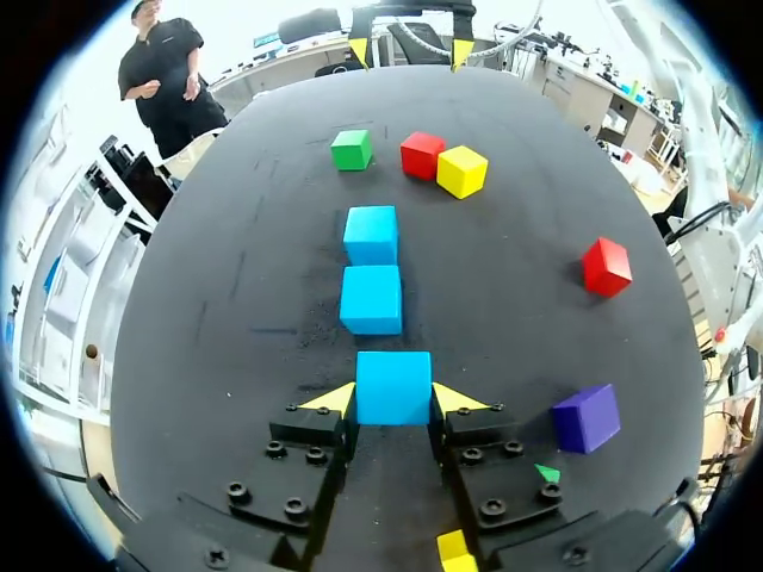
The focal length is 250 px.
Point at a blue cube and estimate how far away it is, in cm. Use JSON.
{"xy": [394, 380], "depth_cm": 9.6}
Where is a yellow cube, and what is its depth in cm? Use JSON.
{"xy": [461, 167], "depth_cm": 16.9}
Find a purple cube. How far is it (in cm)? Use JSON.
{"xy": [587, 420], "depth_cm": 8.7}
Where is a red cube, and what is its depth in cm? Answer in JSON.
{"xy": [420, 149], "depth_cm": 18.4}
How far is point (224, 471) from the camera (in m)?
0.109
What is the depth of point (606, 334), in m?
0.133
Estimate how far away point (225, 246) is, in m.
0.195
